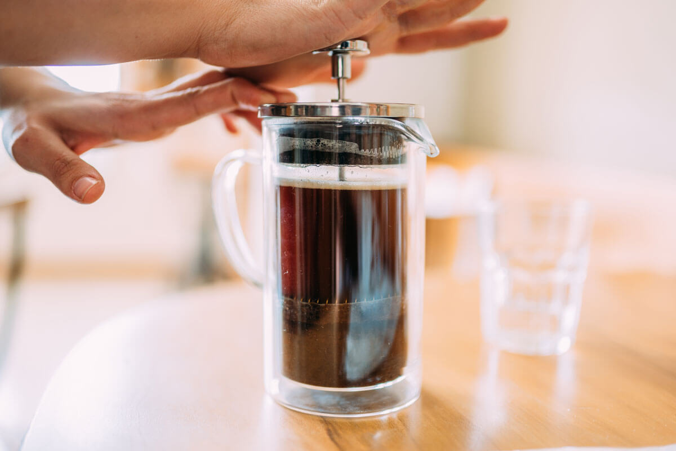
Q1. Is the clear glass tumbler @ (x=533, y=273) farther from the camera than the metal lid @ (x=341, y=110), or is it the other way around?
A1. The clear glass tumbler is further away.

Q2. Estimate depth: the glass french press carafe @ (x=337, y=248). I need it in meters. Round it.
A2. I'd estimate 0.56 meters.

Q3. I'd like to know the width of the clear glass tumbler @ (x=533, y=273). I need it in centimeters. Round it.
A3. I'd estimate 8 centimeters.

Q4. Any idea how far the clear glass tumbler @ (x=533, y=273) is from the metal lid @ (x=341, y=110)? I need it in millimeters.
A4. Around 267 millimeters, point to point.

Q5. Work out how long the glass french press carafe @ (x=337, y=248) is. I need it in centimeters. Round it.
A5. About 22 centimeters.

